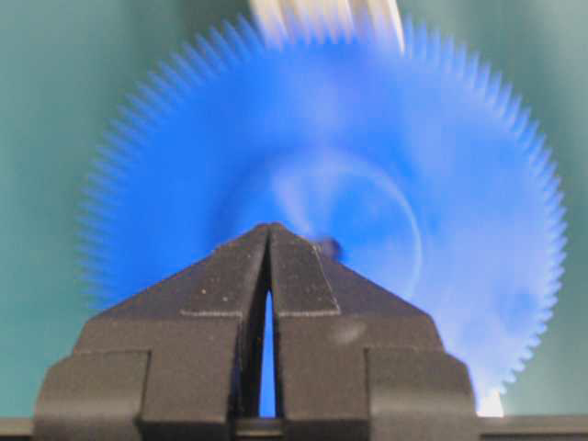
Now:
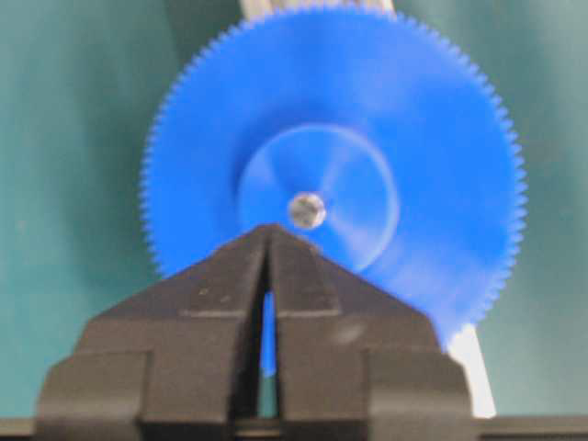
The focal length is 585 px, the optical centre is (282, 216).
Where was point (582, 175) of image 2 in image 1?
out of view
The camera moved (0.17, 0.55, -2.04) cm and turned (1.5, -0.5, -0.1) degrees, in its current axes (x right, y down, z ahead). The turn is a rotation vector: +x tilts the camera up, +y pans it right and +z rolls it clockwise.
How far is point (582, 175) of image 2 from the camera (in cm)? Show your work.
Same point in image 1: out of view, so can't triangulate
Depth by eye: about 24.0 cm
